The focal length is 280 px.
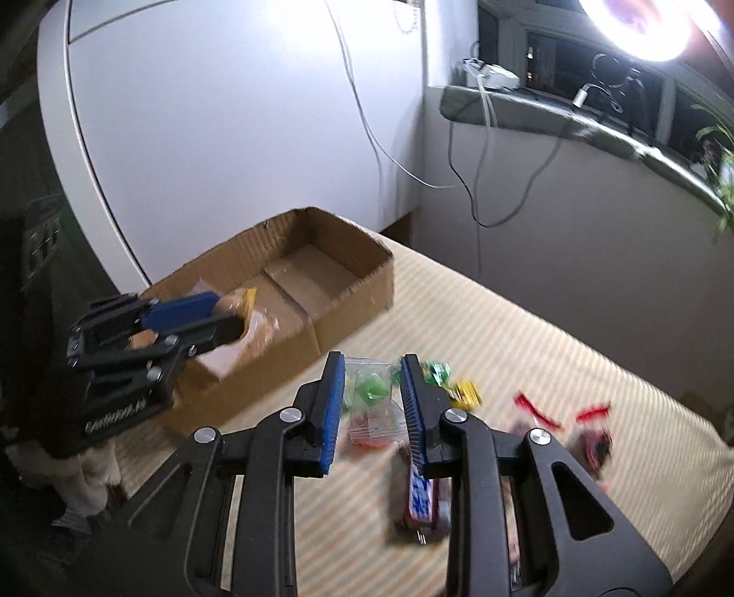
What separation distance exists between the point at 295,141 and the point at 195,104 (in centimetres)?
16.8

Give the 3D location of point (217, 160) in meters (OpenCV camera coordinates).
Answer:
(-0.194, -0.164, 0.294)

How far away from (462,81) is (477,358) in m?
0.722

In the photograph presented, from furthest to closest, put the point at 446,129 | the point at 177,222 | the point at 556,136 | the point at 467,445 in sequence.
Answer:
the point at 446,129 → the point at 556,136 → the point at 177,222 → the point at 467,445

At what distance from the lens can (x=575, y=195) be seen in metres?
0.415

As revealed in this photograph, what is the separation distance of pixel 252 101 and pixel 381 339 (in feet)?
1.100

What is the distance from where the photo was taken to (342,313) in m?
0.241

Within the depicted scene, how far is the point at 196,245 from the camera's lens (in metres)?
0.325

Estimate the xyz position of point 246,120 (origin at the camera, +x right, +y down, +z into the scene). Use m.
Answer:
(-0.161, -0.221, 0.293)

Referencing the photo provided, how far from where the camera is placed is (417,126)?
55.5cm

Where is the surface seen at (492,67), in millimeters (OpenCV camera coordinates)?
(262, -476, 419)

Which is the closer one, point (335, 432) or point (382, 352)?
point (335, 432)

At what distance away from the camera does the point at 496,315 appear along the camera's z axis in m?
0.281

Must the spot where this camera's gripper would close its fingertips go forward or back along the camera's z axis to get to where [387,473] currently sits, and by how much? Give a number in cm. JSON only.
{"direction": "forward", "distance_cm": 5.2}

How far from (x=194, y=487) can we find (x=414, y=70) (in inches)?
26.38

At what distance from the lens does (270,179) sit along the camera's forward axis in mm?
372

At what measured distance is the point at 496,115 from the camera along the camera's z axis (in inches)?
17.21

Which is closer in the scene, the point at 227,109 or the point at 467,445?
the point at 467,445

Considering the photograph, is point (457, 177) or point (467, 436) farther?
point (457, 177)

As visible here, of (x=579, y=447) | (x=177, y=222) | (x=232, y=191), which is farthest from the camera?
(x=232, y=191)

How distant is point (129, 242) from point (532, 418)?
450 millimetres

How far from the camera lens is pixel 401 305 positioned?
0.302 m

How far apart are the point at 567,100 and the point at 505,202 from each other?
86.4 centimetres

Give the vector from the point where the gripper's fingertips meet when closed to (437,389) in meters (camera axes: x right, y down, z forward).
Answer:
(0.023, -0.001, -0.035)

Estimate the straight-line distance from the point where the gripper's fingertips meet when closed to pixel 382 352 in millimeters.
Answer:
134

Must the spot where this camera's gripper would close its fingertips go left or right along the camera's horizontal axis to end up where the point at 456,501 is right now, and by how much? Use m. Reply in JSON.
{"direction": "right", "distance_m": 0.020}

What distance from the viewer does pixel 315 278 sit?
0.332 m
